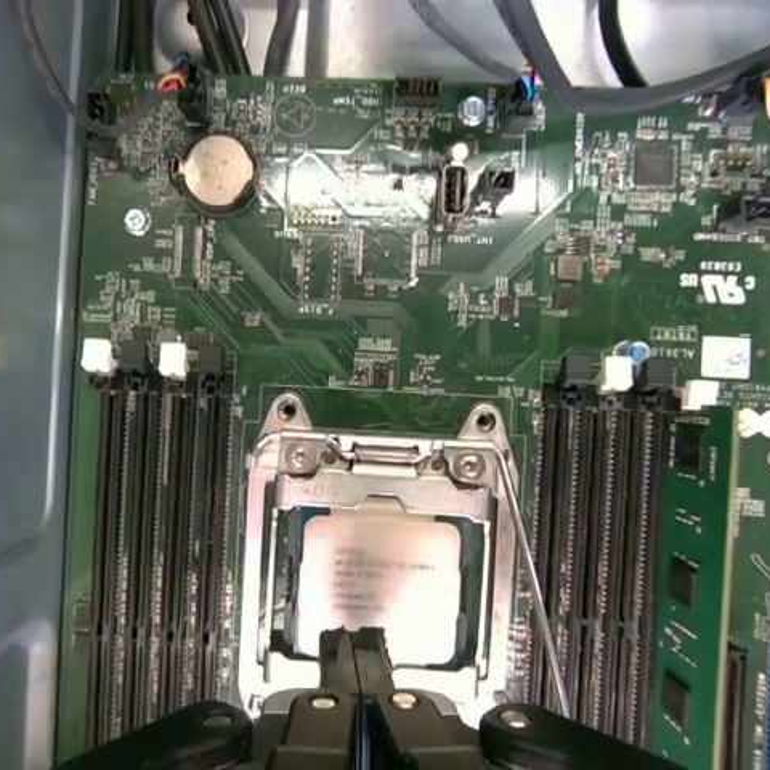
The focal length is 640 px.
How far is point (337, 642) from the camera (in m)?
0.150
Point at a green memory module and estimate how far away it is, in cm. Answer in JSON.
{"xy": [700, 594], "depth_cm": 15.3}
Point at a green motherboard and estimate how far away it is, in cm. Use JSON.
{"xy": [348, 287], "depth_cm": 18.2}
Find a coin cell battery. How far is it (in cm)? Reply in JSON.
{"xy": [217, 169], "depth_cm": 17.7}
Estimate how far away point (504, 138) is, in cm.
18.0
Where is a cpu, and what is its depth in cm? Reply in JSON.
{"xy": [387, 578], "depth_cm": 17.2}
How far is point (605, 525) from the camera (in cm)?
17.5
